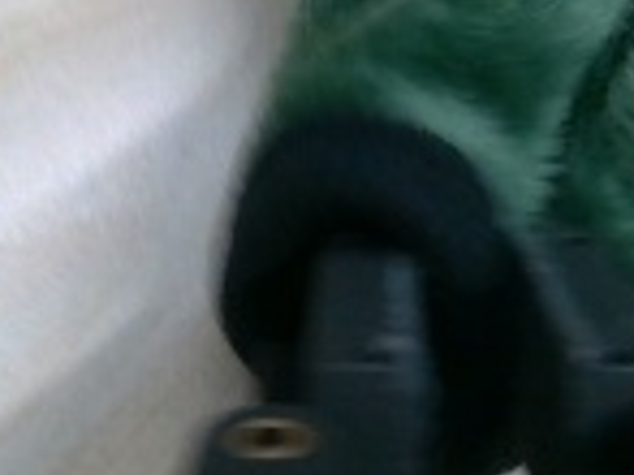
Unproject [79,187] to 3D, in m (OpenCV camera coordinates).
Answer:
(-0.031, -0.007, 0.126)

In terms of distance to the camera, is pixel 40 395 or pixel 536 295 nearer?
pixel 536 295

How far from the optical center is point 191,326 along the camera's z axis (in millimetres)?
122

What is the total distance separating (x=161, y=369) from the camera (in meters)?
0.12

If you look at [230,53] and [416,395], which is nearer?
[416,395]

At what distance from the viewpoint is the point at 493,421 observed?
0.309 ft

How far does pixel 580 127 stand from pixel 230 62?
0.05 metres

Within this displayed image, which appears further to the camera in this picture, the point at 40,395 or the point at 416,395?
the point at 40,395

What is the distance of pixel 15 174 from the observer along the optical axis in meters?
0.12

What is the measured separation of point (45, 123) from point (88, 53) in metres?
0.01

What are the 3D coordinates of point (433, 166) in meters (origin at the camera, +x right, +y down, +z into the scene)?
(0.012, -0.007, 0.092)

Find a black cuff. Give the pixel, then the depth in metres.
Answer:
(364, 179), 0.091 metres

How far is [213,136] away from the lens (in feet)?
0.43

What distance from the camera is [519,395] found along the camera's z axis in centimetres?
8.8

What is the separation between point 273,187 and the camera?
93 millimetres

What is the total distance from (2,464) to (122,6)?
6.6cm

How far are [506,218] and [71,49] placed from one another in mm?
70

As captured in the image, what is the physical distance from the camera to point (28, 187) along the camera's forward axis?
125mm
